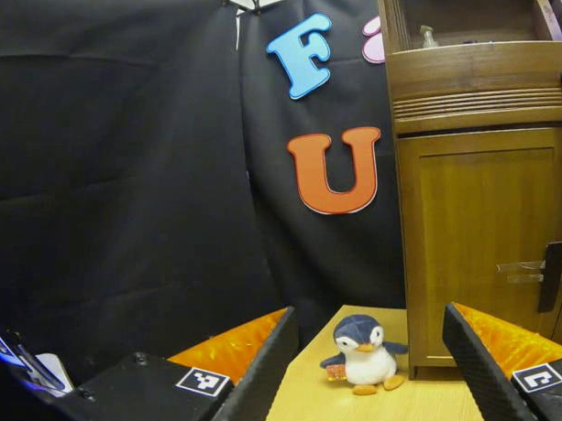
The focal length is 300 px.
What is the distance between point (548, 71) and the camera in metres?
0.243

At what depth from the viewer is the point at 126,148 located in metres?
0.735

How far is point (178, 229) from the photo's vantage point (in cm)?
84.6

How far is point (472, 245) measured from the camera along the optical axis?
37.6 cm

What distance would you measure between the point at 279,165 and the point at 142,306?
0.691m

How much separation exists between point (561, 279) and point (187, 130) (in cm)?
102.0

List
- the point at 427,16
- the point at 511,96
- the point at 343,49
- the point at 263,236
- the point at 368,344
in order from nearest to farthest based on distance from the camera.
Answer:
the point at 511,96
the point at 368,344
the point at 427,16
the point at 343,49
the point at 263,236

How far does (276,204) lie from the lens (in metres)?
1.039

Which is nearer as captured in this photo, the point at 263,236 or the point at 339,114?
the point at 339,114

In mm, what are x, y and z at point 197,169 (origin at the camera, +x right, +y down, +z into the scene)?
(-268, -135, 896)

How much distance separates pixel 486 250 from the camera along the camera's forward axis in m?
0.364

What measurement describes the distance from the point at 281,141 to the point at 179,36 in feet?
1.889

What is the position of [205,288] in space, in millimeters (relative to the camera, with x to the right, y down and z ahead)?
(-252, 279, 890)

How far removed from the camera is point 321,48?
88.5 cm

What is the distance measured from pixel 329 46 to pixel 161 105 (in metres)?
0.614

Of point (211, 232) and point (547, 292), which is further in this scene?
point (211, 232)

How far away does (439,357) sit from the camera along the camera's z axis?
18.24 inches

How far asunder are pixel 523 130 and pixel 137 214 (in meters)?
0.891

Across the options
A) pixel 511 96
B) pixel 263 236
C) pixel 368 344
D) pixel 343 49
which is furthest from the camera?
pixel 263 236

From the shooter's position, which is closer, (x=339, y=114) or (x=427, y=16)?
(x=427, y=16)

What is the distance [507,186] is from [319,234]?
71.7cm

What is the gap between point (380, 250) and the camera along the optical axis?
3.009ft

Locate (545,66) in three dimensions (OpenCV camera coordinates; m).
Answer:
(0.367, -0.241, 0.244)
